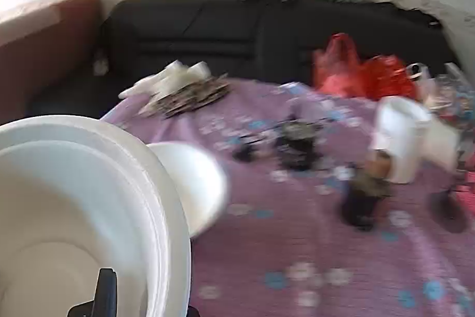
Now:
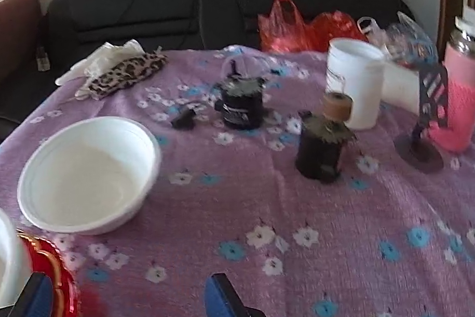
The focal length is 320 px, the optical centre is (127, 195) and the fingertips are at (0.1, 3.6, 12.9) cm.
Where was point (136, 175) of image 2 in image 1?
[200, 201]
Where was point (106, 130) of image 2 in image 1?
[176, 155]
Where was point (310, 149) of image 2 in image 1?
[352, 199]
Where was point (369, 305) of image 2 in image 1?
out of view
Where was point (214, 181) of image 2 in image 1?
[266, 215]
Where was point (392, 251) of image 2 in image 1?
[408, 299]
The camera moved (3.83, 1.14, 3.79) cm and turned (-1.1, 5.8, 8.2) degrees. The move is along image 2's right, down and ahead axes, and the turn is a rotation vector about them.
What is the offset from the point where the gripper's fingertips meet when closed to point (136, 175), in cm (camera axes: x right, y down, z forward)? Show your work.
Same point in image 1: (200, 201)
Lens distortion: small
Without the rotation = (200, 201) rotated by (1.1, -5.8, -8.2) degrees = (166, 187)
Shift in x = 166 - 136 = 30 px
Pixels from centre = 166 - 127 = 39 px
Depth = (focal length * move right - pixels from centre * move ahead) / shift = (320 * 3.83 - 39 * 3.79) / 30 = (1225.6 - 147.81) / 30 = 1077.79 / 30 = 35.9 cm
Right of the camera = (x - centre x) * depth / focal length = (136 - 127) * 35.9 / 320 = 1.0 cm
Down from the camera = (y - centre y) * depth / focal length = (175 - 195) * 35.9 / 320 = -2.2 cm
Offset = (right, down, depth) - fingertips = (1.0, -2.2, 35.9) - (0.1, 3.6, 12.9) = (0.9, -5.8, 23.0) cm
Is that point where the fingertips would close? no
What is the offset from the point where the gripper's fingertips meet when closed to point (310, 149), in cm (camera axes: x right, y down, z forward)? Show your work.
Same point in image 1: (352, 199)
Lens distortion: large, but it mostly cancels out here
Without the rotation = (352, 199) rotated by (1.1, -5.8, -8.2) degrees = (305, 165)
Shift in y = 165 - 149 = 16 px
Pixels from centre = 165 - 195 = -30 px
Depth = (focal length * move down - pixels from centre * move ahead) / shift = (320 * 1.14 - (-30) * 3.79) / 16 = (364.8 - (-113.7)) / 16 = 478.5 / 16 = 29.9 cm
Right of the camera ~ 19.6 cm
Down from the camera ~ -4.8 cm
Offset = (right, down, depth) - fingertips = (19.6, -4.8, 29.9) - (0.1, 3.6, 12.9) = (19.5, -8.4, 17.0) cm
Is that point where the fingertips would close? no
